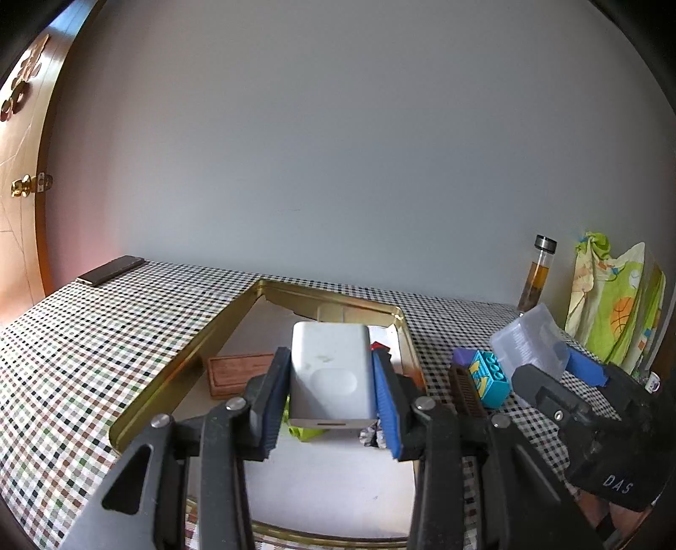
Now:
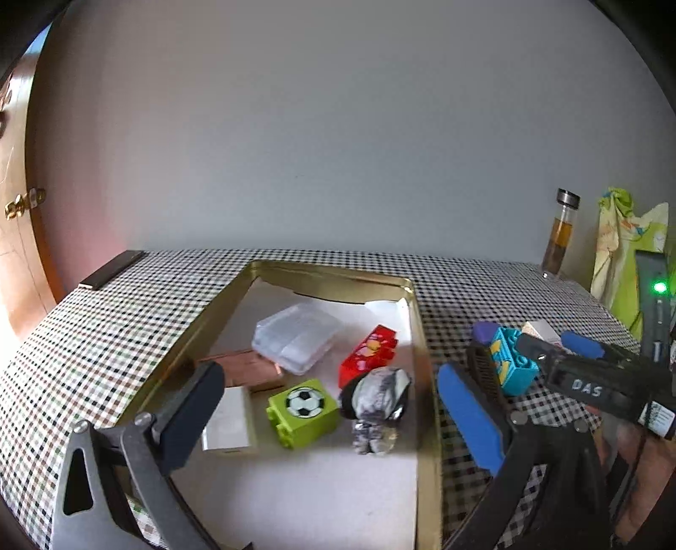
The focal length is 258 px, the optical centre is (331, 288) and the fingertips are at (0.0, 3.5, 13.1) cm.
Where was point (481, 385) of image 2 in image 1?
[462, 398]
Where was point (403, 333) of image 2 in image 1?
[393, 354]
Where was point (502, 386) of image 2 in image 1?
[482, 399]
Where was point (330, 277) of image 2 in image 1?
[328, 302]
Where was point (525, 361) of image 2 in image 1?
[501, 376]
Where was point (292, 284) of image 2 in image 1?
[292, 305]
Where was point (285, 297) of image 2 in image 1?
[285, 316]
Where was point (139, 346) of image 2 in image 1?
[143, 344]
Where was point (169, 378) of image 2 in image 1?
[178, 374]
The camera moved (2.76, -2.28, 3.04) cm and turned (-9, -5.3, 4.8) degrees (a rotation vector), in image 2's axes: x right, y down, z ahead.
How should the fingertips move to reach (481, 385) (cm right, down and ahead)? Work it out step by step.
In image 1: (462, 398)
Lens distortion: noticeable, but triangulation still works here
Without the rotation = (462, 398) rotated by (9, 5.3, -4.8) degrees = (493, 345)
Shift in y = 345 - 385 = -40 px
Pixels from centre = 345 - 288 = 57 px
Depth = (focal length · move down - pixels from centre · move ahead) / shift = (258 · (-2.28) - 57 · 3.04) / (-40) = (-588.24 - 173.28) / (-40) = -761.52 / (-40) = 19.0 cm
Right of the camera ≈ 13.4 cm
Down from the camera ≈ 8.7 cm
Offset = (right, down, depth) - fingertips = (13.4, 8.7, 19.0) - (0.0, 3.5, 13.1) = (13.4, 5.2, 5.9) cm
If I closed now, would that point be between the fingertips? no
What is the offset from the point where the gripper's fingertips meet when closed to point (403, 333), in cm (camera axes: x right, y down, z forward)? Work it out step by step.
In image 1: (393, 354)
Lens distortion: small
Without the rotation = (393, 354) rotated by (9, 5.3, -4.8) degrees = (421, 307)
Shift in y = 307 - 333 = -26 px
Pixels from centre = 307 - 288 = 19 px
Depth = (focal length · move down - pixels from centre · move ahead) / shift = (258 · (-2.28) - 19 · 3.04) / (-26) = (-588.24 - 57.76) / (-26) = -646 / (-26) = 24.8 cm
Right of the camera ≈ 7.2 cm
Down from the camera ≈ 4.5 cm
Offset = (right, down, depth) - fingertips = (7.2, 4.5, 24.8) - (0.0, 3.5, 13.1) = (7.2, 1.0, 11.7) cm
If I closed now, would that point be between the fingertips? no
